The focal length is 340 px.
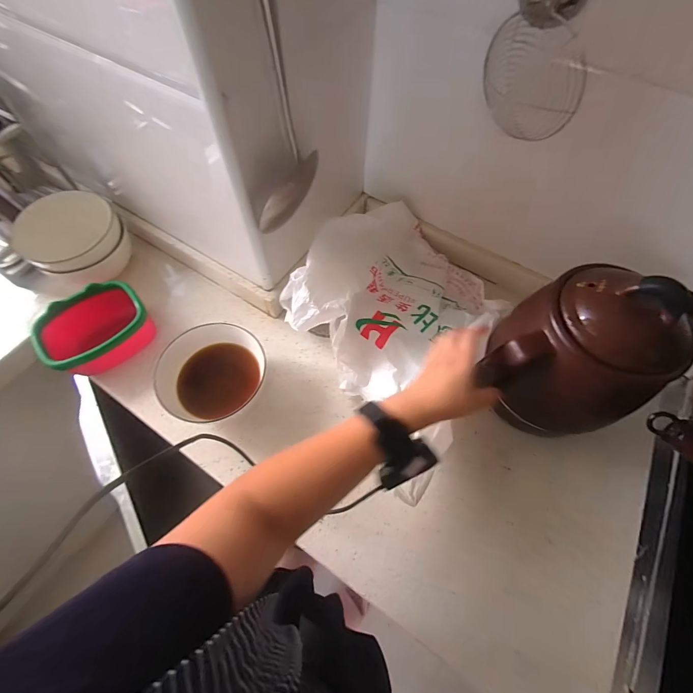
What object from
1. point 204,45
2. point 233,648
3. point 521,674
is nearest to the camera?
point 233,648

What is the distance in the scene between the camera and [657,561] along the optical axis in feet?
1.470

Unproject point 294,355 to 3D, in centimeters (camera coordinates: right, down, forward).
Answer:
(-8.9, 1.5, 58.1)

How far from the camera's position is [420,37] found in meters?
0.473

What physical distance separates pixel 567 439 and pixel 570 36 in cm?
49.7

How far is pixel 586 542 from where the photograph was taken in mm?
459

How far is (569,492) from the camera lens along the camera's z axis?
0.485m

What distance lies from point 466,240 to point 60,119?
811mm

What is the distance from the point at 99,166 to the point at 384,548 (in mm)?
931

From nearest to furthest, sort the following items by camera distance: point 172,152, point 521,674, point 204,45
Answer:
point 204,45 < point 521,674 < point 172,152

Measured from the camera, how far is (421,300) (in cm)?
59.1

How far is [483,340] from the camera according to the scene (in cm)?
50.7

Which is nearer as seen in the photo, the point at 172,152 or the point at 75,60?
the point at 75,60

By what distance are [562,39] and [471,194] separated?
0.878 feet

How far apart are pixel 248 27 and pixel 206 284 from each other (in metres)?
0.423

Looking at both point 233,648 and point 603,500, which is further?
point 603,500

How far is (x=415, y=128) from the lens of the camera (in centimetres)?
56.4

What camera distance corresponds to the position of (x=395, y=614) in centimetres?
41.9

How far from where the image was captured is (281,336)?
0.597 meters

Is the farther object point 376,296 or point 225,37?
point 376,296

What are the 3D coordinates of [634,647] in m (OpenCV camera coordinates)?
(0.349, 0.366, 0.409)

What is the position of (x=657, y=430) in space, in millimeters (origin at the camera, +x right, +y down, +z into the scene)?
(335, 91, 364)

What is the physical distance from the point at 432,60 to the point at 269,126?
0.974 ft
